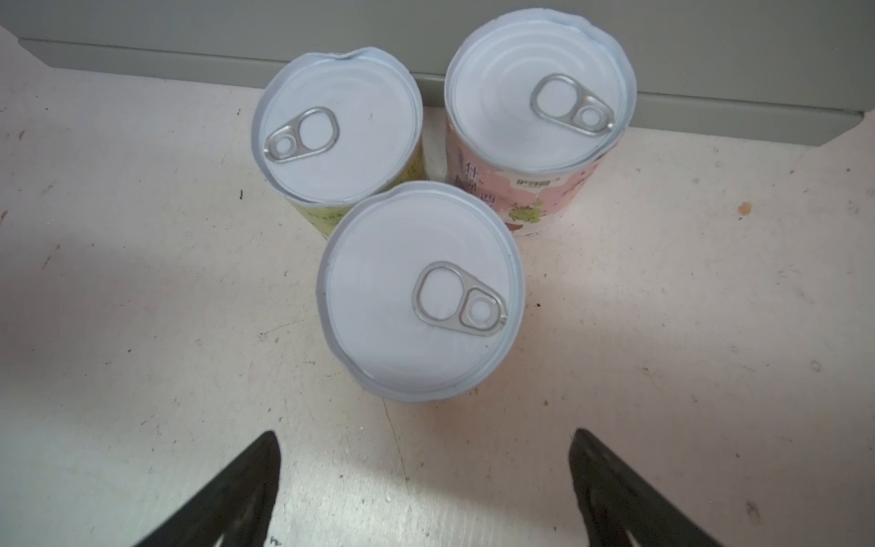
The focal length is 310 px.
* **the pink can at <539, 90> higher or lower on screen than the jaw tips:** higher
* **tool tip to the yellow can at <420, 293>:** 0.046 m
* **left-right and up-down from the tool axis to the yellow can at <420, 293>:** right 0.002 m, up 0.031 m
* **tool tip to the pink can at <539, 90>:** 0.133 m
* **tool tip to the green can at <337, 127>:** 0.118 m
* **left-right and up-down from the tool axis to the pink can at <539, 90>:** right 0.051 m, up 0.093 m
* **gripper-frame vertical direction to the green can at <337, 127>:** up
